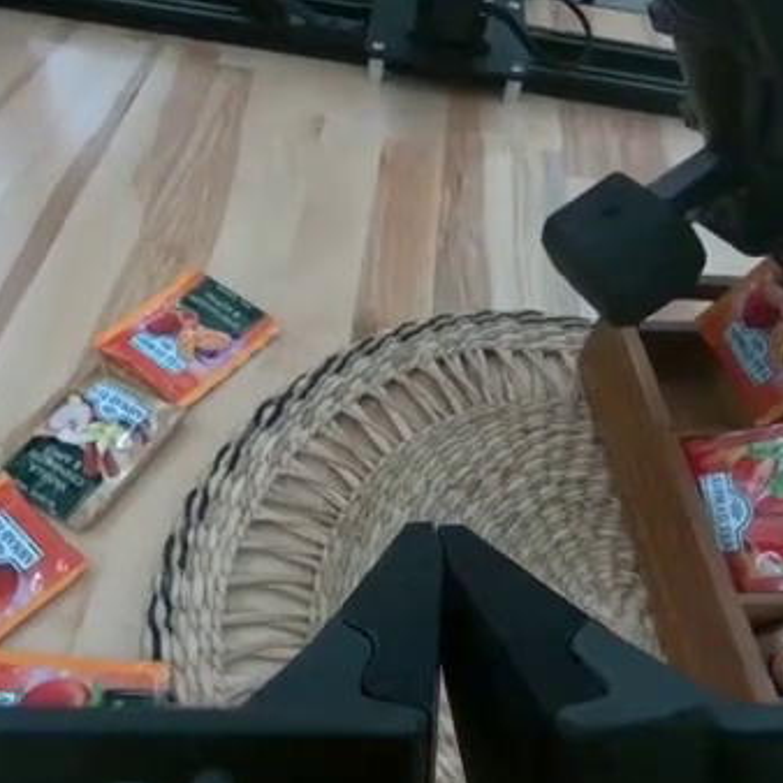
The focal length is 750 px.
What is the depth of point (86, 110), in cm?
50.9
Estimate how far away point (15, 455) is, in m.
0.341
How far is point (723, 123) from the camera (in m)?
0.255
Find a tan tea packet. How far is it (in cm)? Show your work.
Pixel: (75, 452)
Opposite edges: (31, 499), (130, 380)
Apparent size = √((130 - 31)² + (499 - 380)²) = 155 px
Physical size ≈ 7.3 cm
Depth = focal length × physical size / apparent size = 750 × 7.3 / 155 = 35.3 cm
